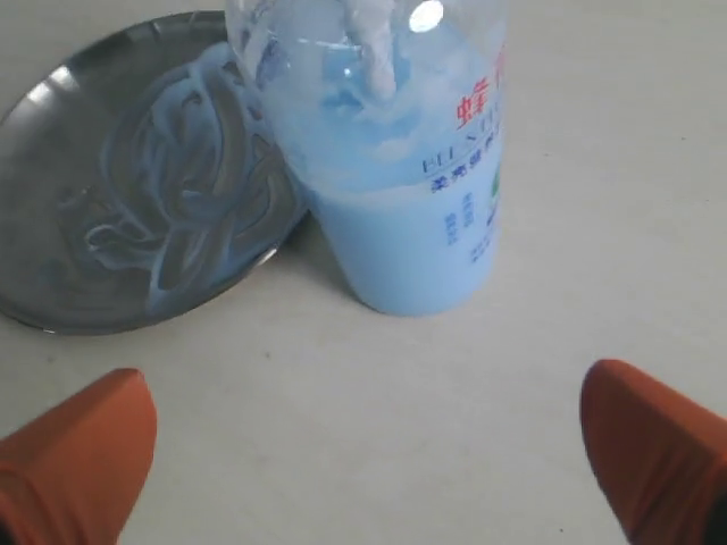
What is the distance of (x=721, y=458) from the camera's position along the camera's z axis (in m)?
0.072

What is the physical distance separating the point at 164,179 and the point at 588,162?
0.902 feet

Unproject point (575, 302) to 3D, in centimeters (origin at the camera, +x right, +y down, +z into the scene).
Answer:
(10.8, 2.6, 28.5)

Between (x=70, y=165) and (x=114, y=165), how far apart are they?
0.035m

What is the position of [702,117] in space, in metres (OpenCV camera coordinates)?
(0.194, -0.076, 0.322)

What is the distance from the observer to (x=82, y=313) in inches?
13.39

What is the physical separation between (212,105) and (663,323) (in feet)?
1.067

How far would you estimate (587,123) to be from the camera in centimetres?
33.6

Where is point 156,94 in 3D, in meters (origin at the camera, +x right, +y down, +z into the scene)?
(-0.156, -0.119, 0.429)

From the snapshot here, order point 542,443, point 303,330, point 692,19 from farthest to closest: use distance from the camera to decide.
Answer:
point 692,19
point 303,330
point 542,443

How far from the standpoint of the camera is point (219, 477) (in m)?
0.280

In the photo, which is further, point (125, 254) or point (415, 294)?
point (125, 254)

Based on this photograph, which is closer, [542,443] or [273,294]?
[542,443]

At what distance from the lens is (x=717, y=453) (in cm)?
7.3

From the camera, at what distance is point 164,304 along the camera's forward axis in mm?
331

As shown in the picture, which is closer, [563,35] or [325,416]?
[325,416]

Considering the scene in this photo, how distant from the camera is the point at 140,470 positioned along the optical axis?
0.099m

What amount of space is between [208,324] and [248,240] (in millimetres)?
57

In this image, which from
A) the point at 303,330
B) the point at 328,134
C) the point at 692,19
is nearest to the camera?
the point at 328,134

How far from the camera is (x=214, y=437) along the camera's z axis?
291 millimetres

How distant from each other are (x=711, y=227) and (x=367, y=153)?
210 mm

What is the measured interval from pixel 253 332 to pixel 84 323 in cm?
10.5

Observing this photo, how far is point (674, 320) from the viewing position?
273 mm
